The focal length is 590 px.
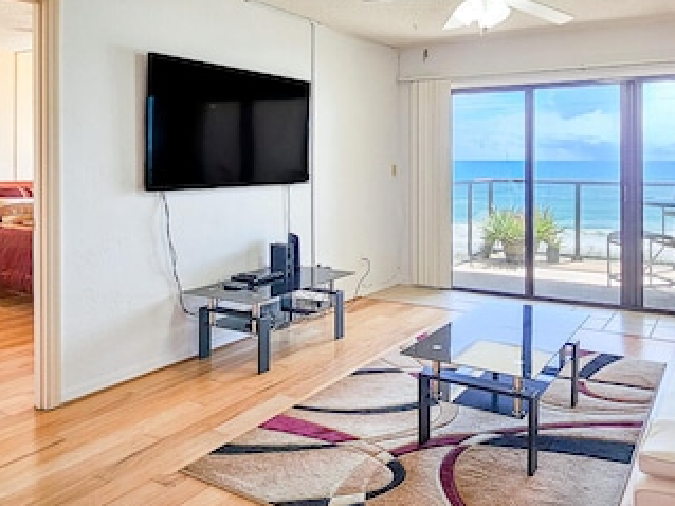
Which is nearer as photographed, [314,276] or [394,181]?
[314,276]

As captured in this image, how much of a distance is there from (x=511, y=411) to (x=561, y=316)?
0.77 metres

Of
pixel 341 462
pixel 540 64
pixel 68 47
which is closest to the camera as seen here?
pixel 341 462

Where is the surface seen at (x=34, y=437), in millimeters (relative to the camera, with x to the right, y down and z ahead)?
(-1347, 815, 3117)

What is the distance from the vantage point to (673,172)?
14.5ft

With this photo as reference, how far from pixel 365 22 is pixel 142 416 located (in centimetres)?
325

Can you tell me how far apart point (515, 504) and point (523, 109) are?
3.85 metres

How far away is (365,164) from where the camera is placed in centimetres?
553

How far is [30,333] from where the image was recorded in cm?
491

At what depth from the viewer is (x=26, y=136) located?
22.7ft

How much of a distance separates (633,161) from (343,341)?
2.80 meters

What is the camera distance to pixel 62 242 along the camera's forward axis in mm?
3369

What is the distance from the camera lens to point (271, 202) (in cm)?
462

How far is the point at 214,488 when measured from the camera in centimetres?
257

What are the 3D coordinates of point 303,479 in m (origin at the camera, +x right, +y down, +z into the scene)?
(-0.11, 0.90, 2.56)

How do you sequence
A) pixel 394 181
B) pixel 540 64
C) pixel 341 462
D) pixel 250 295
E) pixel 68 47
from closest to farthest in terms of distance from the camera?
pixel 341 462, pixel 68 47, pixel 250 295, pixel 540 64, pixel 394 181

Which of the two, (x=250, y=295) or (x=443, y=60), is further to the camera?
(x=443, y=60)

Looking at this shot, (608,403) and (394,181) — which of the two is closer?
(608,403)

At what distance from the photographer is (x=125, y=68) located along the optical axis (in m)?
3.52

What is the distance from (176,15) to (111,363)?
2.10 meters

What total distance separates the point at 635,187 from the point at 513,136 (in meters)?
1.23

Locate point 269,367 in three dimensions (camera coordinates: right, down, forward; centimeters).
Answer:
(-38, 68, 385)

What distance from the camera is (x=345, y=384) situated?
11.5ft
